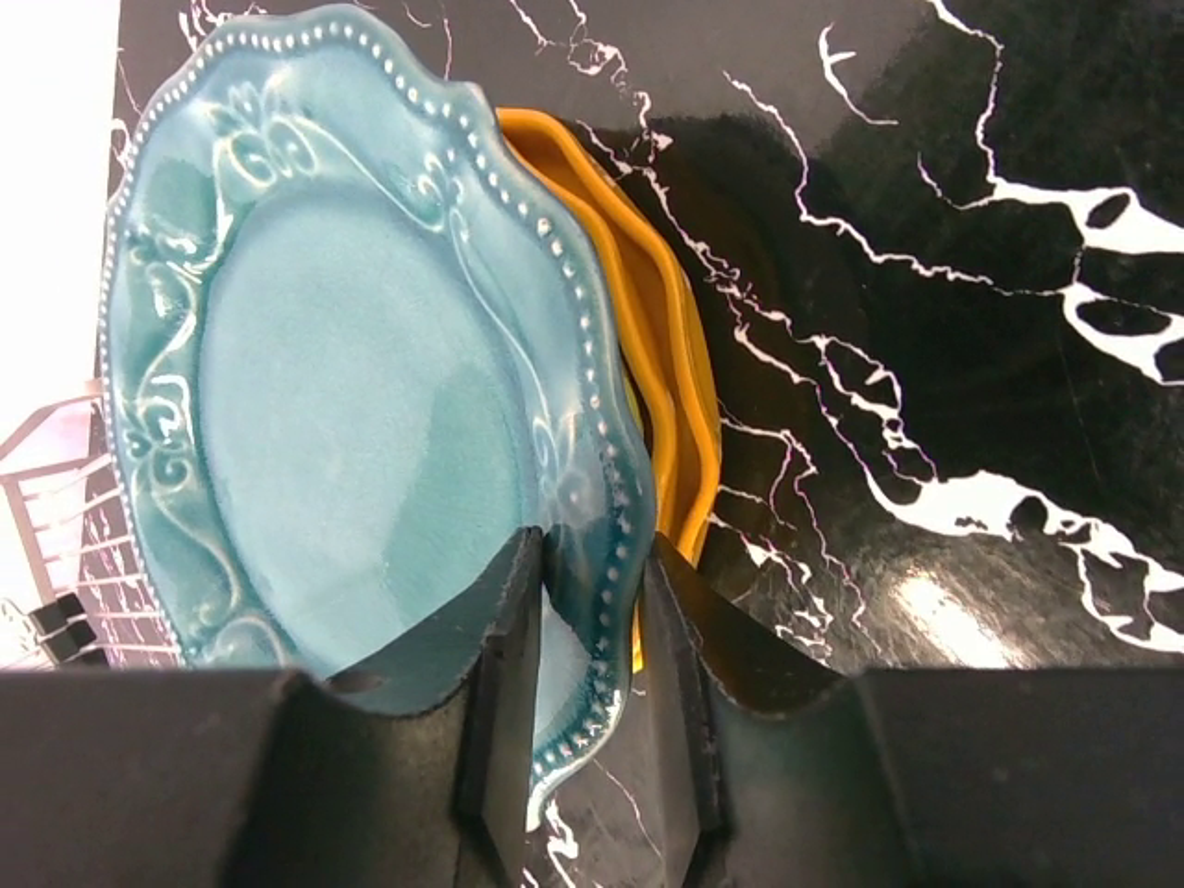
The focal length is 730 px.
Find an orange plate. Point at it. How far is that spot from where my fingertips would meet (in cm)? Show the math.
Where the fingertips would meet: at (590, 546), depth ≈ 14.9 cm
Orange plate: at (676, 370), depth ≈ 17.1 cm
Ahead = object depth − fingertip depth = 17.1 − 14.9 = 2.2 cm
Right of the fingertips ≈ 2.0 cm
Down from the fingertips ≈ -3.9 cm
Distance = √(ahead² + right² + down²) = √(2.2² + 2.0² + (-3.9)²) = 4.9 cm
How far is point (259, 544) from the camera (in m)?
0.222
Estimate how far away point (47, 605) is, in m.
0.515
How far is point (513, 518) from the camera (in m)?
0.162
